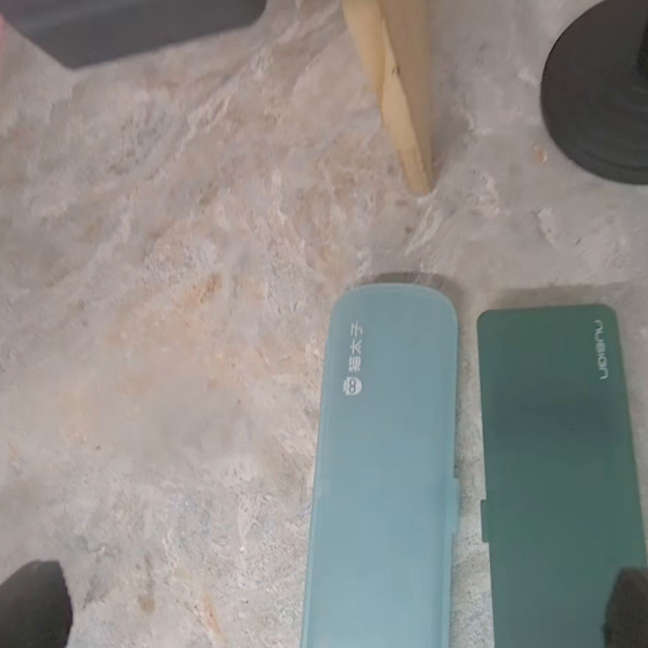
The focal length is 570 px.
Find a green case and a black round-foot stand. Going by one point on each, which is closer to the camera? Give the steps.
Green case: pixel (560, 462), depth ≈ 27.9 cm
Black round-foot stand: pixel (645, 130), depth ≈ 31.4 cm
Comparison: 27.9 < 31.4
Closer: green case
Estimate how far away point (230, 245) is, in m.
0.390
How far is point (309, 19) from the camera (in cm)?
42.0
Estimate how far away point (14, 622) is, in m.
0.077
